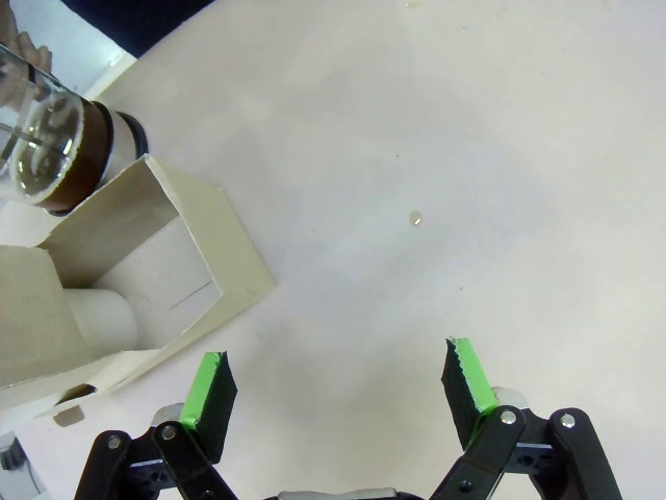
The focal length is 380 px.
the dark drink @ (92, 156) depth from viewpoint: 20 centimeters.
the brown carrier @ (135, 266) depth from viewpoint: 26 centimeters.
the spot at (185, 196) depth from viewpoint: 18 centimeters.
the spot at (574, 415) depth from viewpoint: 9 centimeters.
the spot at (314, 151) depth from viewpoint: 25 centimeters.
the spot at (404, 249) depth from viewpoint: 24 centimeters.
